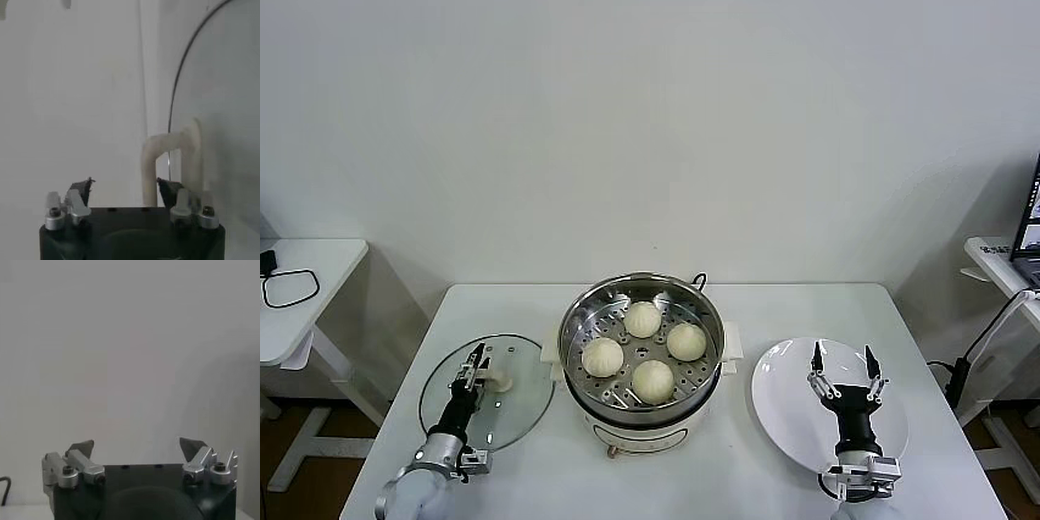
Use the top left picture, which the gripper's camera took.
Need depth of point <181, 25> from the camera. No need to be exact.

~27 cm

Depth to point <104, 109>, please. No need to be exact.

~48 cm

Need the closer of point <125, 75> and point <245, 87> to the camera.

point <245, 87>

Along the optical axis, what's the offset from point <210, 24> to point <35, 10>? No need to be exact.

~24 cm

